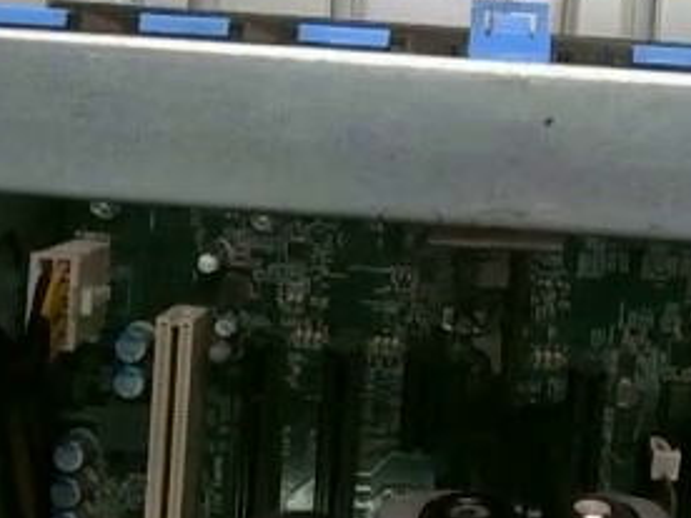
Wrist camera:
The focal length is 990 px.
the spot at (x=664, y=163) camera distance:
9.5 cm
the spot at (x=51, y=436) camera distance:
26.9 cm
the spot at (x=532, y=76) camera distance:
9.6 cm
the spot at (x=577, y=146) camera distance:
9.6 cm
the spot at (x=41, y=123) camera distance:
10.4 cm
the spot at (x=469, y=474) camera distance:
25.6 cm
